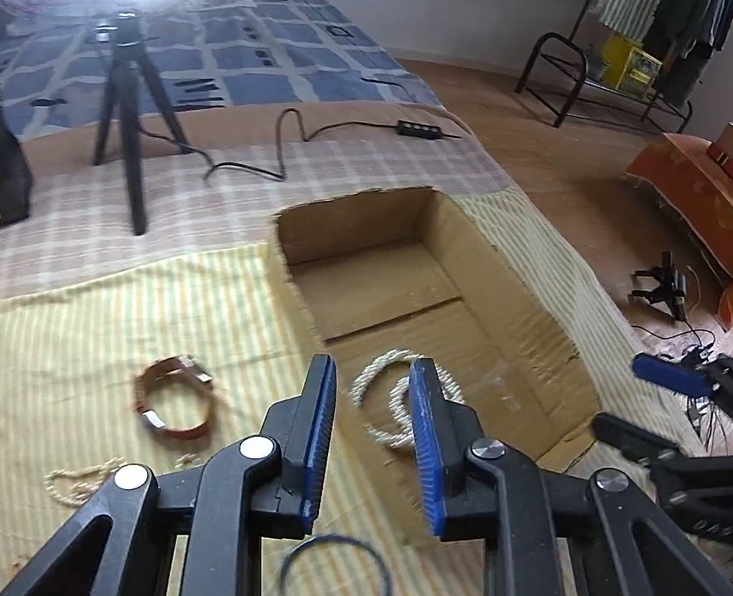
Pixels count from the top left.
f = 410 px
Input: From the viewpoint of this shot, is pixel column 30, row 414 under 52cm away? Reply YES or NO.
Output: YES
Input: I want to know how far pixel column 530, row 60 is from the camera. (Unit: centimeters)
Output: It's 162.9cm away.
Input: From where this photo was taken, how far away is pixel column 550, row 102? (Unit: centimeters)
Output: Depth: 176.2cm.
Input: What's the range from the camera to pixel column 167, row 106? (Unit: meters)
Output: 0.355m or so.
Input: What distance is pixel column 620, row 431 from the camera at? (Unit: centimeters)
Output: The depth is 17.7cm.
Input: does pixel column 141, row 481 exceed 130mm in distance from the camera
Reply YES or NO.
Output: NO
